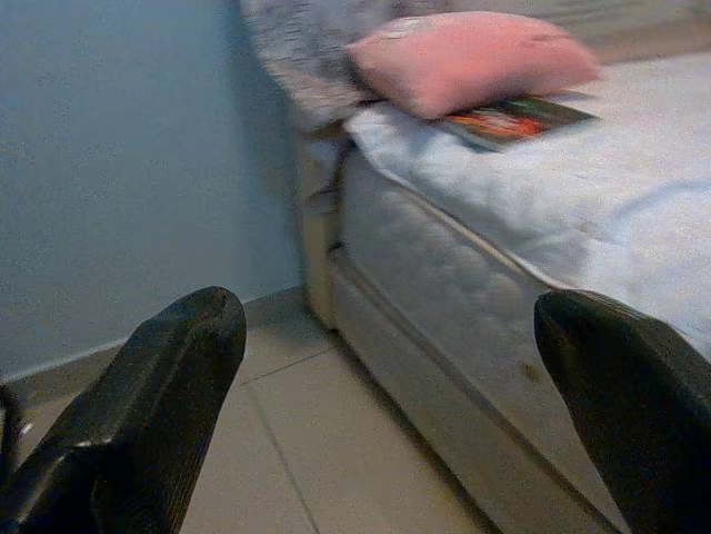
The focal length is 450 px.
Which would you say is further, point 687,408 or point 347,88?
point 347,88

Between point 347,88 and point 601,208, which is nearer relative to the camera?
point 601,208

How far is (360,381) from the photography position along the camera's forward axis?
1032 mm

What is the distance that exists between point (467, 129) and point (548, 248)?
10.69 inches

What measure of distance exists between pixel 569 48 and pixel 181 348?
0.921m

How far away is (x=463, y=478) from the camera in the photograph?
0.757 metres

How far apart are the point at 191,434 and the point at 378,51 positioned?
2.642 feet

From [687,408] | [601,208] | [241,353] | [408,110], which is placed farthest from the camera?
[408,110]

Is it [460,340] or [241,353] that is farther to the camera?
[460,340]

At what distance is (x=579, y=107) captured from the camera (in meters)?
0.794

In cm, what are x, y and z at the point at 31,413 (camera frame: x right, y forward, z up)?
(-71.5, 100.0, -33.6)

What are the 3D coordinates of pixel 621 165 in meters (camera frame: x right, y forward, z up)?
(0.335, 0.565, 0.120)

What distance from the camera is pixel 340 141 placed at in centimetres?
85.1

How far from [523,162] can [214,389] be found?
58.6cm

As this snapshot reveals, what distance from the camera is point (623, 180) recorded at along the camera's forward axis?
0.531 m

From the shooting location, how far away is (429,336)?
735 millimetres

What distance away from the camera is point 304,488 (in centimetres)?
84.1

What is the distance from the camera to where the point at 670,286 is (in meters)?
0.408

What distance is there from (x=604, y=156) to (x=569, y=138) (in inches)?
2.76

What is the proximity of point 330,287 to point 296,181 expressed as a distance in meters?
0.263

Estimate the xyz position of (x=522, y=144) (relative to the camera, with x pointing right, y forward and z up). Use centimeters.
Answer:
(23.6, 63.5, 16.5)

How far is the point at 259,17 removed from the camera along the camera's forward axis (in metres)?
0.771

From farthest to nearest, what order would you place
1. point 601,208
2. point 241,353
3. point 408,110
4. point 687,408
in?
point 408,110, point 601,208, point 241,353, point 687,408
